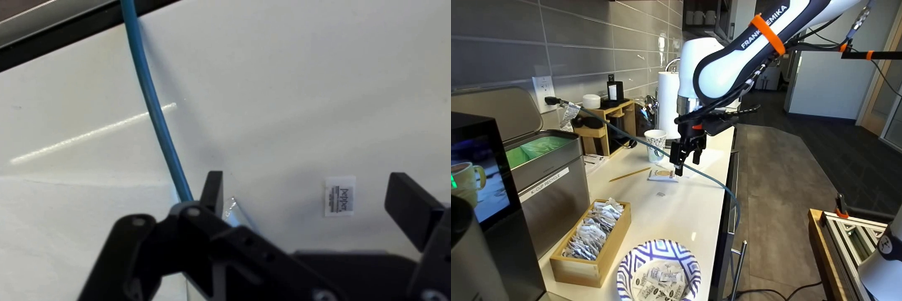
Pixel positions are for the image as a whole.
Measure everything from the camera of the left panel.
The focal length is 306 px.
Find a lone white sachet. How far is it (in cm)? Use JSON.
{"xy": [339, 196], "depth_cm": 26.3}
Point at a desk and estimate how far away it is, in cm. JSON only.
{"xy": [352, 105], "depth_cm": 23.2}
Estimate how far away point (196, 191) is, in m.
0.258
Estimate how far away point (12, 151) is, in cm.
24.4
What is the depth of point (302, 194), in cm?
26.1
